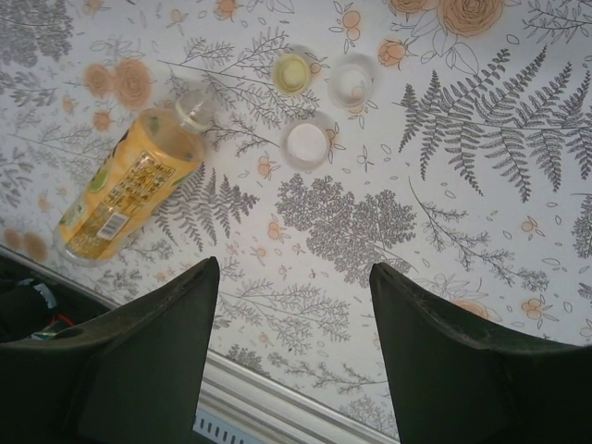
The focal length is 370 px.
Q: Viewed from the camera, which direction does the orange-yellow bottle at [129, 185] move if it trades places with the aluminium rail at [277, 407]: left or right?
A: right
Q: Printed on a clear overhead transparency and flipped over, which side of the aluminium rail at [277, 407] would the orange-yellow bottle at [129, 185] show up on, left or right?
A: right
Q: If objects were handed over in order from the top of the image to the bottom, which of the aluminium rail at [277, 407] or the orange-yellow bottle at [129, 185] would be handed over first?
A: the orange-yellow bottle
